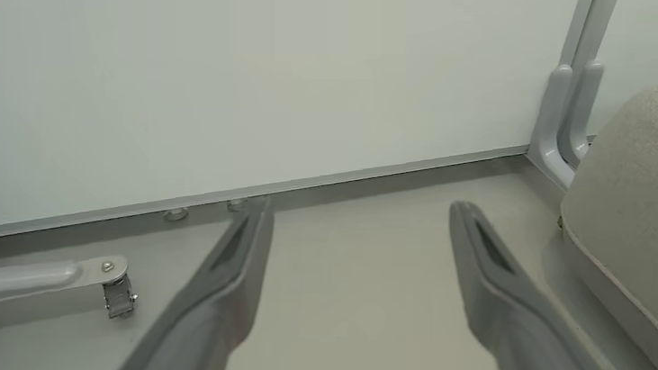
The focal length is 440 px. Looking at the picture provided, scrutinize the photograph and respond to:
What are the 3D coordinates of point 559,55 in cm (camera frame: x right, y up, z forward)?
(38.8, 21.9, 71.8)

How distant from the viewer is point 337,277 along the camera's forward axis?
2.202ft

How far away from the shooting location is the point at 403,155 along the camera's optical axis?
760 mm

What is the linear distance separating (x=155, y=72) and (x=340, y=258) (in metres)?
0.380

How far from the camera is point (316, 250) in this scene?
714mm

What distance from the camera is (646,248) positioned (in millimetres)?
460

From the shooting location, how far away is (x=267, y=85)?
24.51 inches

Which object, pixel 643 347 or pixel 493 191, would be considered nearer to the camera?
pixel 643 347

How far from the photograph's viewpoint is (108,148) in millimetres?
618

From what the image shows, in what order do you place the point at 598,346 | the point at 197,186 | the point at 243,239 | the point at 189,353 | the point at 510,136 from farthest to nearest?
the point at 510,136
the point at 197,186
the point at 598,346
the point at 243,239
the point at 189,353

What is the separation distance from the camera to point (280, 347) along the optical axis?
0.579 m

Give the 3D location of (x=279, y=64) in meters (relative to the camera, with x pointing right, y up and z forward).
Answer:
(-0.067, 0.167, 0.610)

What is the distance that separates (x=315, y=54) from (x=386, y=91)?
5.12 inches

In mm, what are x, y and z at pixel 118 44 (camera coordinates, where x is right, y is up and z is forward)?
(-257, 172, 543)

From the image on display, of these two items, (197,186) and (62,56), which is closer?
(62,56)

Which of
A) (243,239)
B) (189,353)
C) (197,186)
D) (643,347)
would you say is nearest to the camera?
(189,353)

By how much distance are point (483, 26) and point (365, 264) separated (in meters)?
0.408

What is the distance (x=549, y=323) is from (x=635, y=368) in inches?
24.82

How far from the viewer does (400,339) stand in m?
0.584

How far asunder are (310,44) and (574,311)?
0.534 meters

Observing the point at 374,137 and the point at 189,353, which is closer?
the point at 189,353

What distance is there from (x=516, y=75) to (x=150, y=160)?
59.4 cm

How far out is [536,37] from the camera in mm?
687
